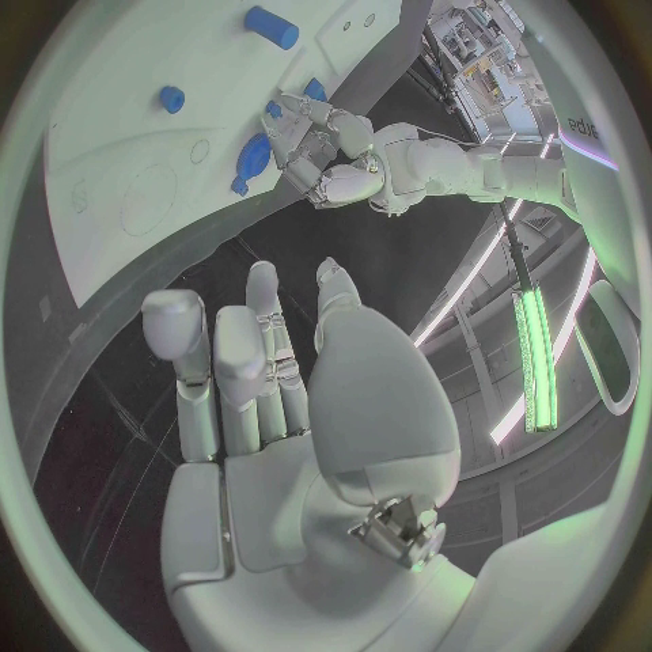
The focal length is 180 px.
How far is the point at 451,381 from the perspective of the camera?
7.350 feet

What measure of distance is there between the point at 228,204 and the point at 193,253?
0.088 metres

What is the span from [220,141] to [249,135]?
0.049 m

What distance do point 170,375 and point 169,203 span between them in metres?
0.639

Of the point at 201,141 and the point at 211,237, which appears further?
the point at 211,237

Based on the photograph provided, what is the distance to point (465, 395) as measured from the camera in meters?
2.010

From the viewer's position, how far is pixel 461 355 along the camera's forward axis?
6.949ft

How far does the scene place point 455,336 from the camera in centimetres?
223.9

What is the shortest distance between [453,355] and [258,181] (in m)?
2.894

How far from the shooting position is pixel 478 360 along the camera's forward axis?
1644 millimetres

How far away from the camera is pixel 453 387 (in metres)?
2.205

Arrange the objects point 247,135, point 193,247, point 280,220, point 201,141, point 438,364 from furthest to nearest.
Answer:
point 438,364 > point 280,220 > point 193,247 > point 247,135 > point 201,141

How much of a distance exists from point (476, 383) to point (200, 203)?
297.4 centimetres

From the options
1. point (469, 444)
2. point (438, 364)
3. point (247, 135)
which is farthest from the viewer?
point (438, 364)

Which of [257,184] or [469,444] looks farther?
[469,444]

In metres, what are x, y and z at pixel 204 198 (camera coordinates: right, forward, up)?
(-0.149, 0.188, 0.131)

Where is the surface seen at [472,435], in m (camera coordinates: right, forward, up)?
(1.922, 1.672, -1.118)

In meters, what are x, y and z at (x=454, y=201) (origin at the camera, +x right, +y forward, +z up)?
(0.725, 0.743, 0.531)

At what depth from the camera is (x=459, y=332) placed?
2.180 m

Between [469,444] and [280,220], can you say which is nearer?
[280,220]

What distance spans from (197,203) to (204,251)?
4.87 inches

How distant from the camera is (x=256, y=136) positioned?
0.184m

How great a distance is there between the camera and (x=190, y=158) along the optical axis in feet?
0.406
